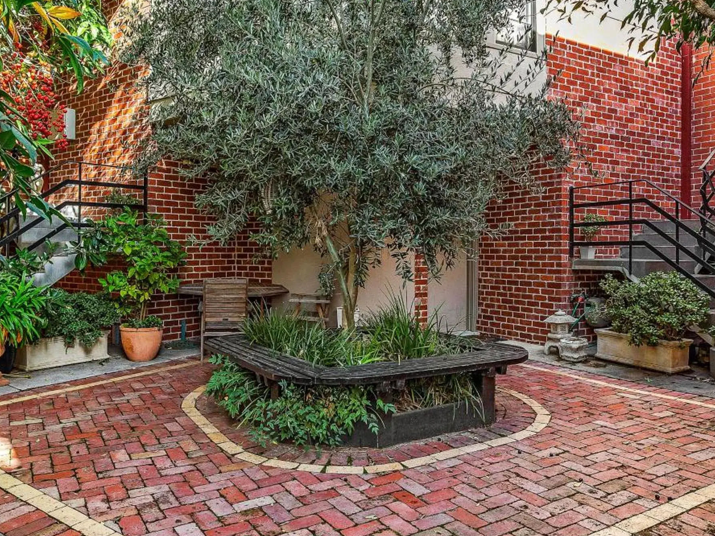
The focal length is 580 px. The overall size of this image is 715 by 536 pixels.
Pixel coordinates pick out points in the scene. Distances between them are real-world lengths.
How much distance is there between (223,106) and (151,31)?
6.27 feet

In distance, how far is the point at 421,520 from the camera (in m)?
3.00

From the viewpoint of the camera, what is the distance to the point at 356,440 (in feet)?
13.1

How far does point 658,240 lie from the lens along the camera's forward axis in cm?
772

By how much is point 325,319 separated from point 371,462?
3.14 meters

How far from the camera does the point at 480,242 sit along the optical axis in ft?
27.6

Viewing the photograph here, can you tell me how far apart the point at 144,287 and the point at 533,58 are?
5.57 meters

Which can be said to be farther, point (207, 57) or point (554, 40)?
point (554, 40)

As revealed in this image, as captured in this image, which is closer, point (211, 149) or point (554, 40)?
point (211, 149)

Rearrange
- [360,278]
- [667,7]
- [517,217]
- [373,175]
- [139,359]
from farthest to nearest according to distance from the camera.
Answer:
[517,217] > [139,359] > [360,278] > [373,175] > [667,7]

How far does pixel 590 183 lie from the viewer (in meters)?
7.65

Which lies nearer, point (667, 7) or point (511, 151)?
point (667, 7)

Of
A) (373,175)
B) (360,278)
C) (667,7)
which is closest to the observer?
(667,7)

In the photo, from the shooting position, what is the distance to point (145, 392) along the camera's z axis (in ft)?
17.7

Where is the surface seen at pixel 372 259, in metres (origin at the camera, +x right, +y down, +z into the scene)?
(0.15, -0.09, 5.72)

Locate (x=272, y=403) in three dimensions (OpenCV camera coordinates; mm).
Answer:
(-611, 971, 4181)

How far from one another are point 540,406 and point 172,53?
4655 millimetres

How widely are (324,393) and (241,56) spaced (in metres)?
2.73

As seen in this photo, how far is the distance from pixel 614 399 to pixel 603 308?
1891 mm

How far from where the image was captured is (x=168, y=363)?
660 cm

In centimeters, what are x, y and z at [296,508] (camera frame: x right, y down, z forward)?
(-32, 128, 312)

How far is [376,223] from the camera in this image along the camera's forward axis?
4465mm

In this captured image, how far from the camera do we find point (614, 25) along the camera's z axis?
313 inches
